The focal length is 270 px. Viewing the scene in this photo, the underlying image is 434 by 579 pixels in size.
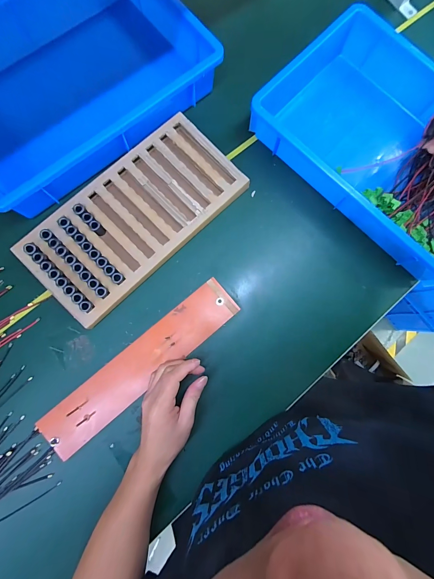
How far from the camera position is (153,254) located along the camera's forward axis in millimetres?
438

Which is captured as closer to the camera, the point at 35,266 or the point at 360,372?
the point at 35,266

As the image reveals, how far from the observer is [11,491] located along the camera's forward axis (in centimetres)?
38.5

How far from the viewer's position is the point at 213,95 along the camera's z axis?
1.657ft

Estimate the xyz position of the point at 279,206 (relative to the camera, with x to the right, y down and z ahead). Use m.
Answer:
(0.113, -0.150, 0.481)

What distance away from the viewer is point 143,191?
451 millimetres

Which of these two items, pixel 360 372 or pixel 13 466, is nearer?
pixel 13 466

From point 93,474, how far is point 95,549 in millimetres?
83

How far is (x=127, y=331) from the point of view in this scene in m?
0.44

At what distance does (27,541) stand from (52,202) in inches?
19.40

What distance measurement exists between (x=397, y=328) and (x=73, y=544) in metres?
1.19

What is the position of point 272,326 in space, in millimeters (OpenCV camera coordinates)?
(98, 65, 464)

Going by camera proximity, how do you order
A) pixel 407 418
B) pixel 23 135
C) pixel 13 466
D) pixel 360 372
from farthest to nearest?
pixel 360 372, pixel 23 135, pixel 13 466, pixel 407 418

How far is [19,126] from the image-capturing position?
478 millimetres

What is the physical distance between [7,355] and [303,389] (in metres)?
0.47

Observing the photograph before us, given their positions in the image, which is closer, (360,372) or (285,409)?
(285,409)

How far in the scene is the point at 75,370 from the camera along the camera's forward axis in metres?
0.42

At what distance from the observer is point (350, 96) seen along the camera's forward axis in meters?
0.51

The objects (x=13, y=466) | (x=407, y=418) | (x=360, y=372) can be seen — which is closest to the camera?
(x=407, y=418)

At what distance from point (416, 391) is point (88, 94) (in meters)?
0.72

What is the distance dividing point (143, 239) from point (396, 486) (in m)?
0.42

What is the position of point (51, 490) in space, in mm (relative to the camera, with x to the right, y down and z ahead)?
(-236, 288, 393)

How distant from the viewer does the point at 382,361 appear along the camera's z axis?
3.036ft
